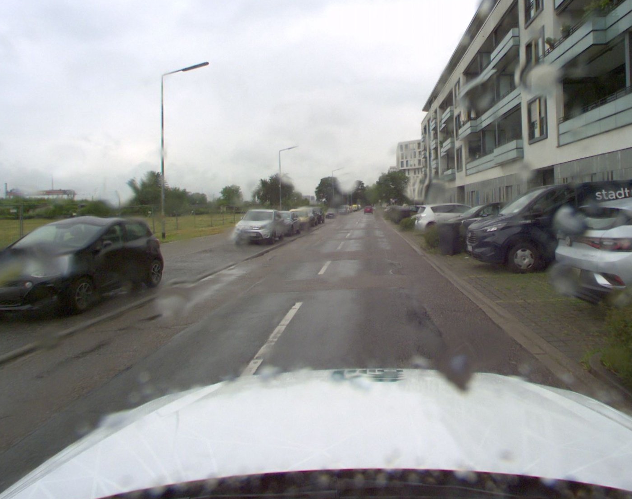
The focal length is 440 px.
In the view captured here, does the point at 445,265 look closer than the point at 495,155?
Yes

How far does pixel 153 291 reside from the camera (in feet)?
31.7

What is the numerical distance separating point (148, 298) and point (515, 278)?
23.8 feet

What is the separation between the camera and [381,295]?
24.7 feet

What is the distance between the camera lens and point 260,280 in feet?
34.7

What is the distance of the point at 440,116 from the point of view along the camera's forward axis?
56.9 metres

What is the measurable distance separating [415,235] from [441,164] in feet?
124

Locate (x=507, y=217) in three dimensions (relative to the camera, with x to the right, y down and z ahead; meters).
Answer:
(4.28, -0.69, 9.31)

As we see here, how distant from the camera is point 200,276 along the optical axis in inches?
461

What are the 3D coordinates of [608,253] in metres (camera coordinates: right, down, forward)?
(3.35, 0.06, 4.71)

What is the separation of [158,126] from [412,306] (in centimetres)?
1913

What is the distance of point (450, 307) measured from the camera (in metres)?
6.59

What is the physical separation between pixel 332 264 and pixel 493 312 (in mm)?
6370

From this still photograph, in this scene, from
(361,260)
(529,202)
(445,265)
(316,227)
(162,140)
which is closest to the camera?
(529,202)

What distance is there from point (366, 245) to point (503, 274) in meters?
8.71

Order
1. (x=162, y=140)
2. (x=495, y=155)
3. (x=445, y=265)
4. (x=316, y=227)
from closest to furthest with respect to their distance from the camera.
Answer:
(x=445, y=265), (x=162, y=140), (x=495, y=155), (x=316, y=227)

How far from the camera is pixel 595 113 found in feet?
57.2

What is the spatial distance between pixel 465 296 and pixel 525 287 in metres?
1.26

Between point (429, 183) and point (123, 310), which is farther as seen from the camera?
point (429, 183)

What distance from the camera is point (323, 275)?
10.3 meters

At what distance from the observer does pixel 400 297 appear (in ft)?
24.3

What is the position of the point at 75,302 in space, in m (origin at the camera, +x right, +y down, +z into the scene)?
(-3.75, 0.79, 7.48)

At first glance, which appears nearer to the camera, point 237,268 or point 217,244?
point 237,268
